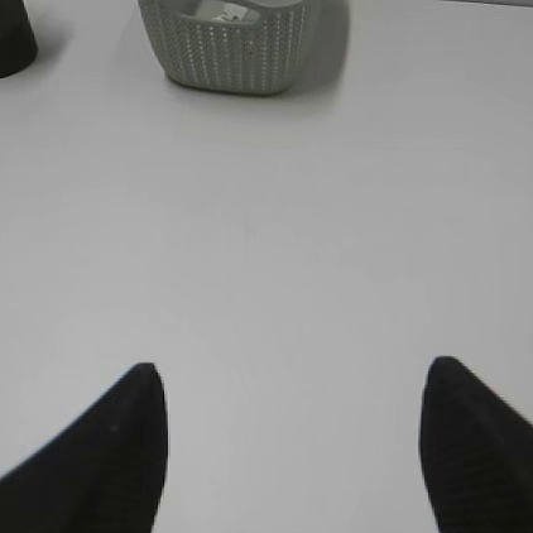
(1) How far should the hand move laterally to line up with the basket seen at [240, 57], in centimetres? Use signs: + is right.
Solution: -3.9
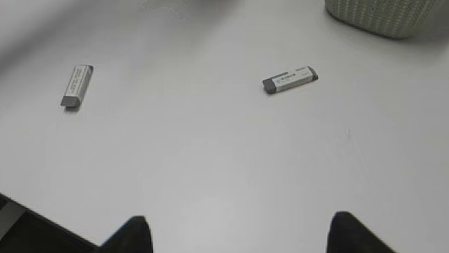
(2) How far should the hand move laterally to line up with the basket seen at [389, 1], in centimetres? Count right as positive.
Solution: 16.5
